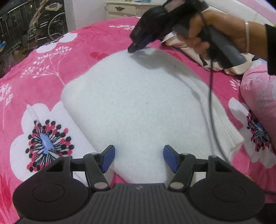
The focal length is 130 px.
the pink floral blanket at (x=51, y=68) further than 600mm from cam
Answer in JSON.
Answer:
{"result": false}
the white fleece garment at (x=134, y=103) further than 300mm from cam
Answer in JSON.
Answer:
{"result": false}
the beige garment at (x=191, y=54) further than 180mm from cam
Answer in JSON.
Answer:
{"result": true}
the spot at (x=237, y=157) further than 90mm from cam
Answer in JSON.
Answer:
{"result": true}
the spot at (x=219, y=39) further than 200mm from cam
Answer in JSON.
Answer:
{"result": false}
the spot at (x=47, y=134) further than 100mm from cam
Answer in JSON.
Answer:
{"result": true}
